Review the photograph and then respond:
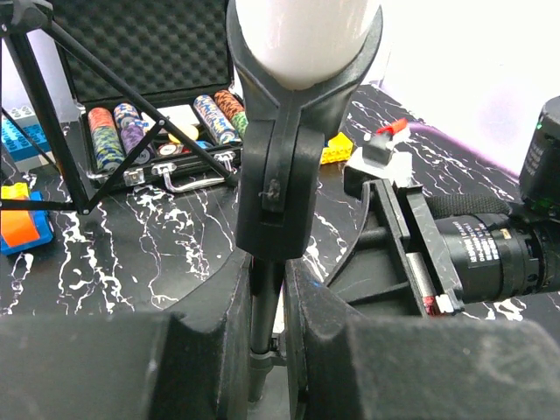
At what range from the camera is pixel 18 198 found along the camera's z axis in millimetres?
418

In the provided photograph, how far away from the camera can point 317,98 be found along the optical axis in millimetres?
90

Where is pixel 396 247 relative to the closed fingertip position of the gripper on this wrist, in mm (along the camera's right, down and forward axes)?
(74, 2, 51)

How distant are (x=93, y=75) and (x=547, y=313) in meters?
0.763

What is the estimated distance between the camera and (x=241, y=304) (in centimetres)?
8.4

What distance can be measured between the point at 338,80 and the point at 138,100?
0.360 m

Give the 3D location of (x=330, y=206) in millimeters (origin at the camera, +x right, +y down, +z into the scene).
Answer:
(86, -10, 521)

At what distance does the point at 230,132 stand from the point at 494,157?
19.78 inches

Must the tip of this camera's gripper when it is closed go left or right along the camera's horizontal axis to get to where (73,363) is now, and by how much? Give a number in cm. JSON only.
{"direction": "left", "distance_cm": 1.6}

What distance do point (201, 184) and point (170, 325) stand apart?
503mm

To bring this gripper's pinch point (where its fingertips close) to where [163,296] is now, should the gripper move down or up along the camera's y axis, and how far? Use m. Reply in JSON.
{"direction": "down", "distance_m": 0.076}

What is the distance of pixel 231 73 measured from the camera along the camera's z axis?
2.294ft

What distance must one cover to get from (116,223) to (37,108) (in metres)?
0.173

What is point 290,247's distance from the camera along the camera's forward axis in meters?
0.102

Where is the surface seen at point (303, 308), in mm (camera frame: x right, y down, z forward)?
(7, 22, 80)

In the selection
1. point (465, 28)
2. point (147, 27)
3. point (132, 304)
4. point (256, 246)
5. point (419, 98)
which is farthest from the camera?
point (419, 98)

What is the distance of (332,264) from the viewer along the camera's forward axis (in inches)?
17.29

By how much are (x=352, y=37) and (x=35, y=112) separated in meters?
0.376

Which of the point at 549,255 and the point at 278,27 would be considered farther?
the point at 549,255

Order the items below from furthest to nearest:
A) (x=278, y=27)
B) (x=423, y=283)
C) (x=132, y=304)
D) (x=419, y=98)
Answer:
(x=419, y=98) > (x=132, y=304) > (x=423, y=283) > (x=278, y=27)

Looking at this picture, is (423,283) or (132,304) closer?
(423,283)

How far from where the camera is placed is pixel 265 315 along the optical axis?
130 mm

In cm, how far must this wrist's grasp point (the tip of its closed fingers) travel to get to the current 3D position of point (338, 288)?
7.9

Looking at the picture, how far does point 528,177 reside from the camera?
192 millimetres

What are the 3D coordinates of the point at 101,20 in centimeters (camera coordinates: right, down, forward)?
(-28.2, -31.6, 55.6)

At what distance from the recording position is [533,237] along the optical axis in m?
0.200

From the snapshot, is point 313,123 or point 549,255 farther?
point 549,255
